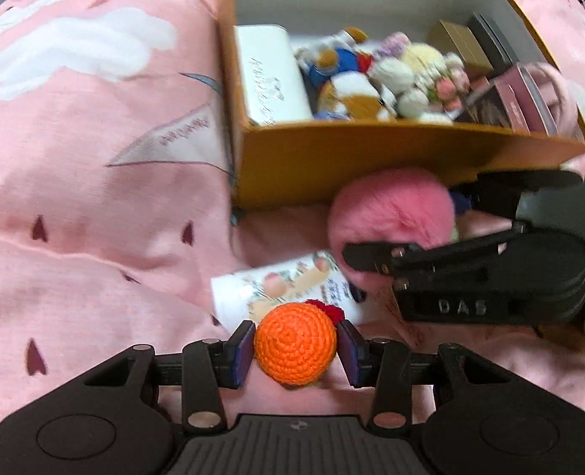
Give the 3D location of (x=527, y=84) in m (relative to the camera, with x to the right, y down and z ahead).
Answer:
(0.198, -0.134, 0.188)

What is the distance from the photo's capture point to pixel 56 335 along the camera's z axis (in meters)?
0.101

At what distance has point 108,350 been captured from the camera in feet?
0.379

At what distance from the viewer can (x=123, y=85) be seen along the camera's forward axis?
147 mm

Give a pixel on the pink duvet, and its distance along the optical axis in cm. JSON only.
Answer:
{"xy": [85, 182], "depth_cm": 12.9}

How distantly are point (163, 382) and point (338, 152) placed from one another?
0.126 m

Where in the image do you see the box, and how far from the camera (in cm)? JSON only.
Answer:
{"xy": [339, 157], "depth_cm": 15.8}

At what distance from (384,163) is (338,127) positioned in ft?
0.189

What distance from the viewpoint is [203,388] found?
0.233 feet

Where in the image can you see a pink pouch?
(550, 94)

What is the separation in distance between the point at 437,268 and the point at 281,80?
175 millimetres

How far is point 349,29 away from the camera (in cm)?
21.7

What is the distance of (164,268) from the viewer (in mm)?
174

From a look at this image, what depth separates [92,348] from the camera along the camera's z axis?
111 mm

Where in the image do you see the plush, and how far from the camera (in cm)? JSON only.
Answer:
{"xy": [390, 212], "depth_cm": 16.5}

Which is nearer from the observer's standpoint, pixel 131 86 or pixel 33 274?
pixel 33 274

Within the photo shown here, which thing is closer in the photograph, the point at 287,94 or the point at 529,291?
the point at 529,291

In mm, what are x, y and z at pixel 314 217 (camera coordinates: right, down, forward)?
(16, -15, 228)

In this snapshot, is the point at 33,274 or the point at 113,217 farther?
the point at 113,217

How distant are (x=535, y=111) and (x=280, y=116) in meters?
0.206

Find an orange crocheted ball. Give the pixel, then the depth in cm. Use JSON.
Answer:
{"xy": [295, 344], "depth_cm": 12.9}

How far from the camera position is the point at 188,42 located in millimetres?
185
